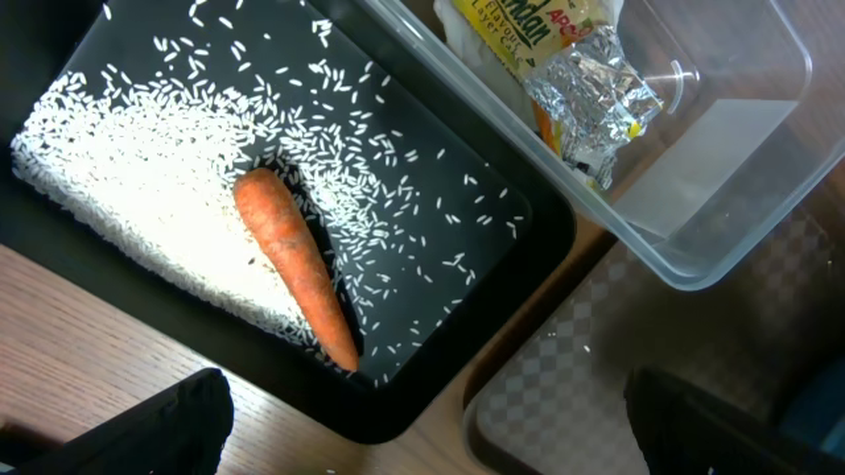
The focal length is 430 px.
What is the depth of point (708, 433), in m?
0.067
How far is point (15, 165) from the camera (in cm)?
22.1
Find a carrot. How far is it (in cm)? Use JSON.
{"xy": [268, 209], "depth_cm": 22.1}
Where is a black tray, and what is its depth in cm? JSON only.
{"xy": [367, 413], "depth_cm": 27.7}
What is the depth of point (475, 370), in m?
0.300
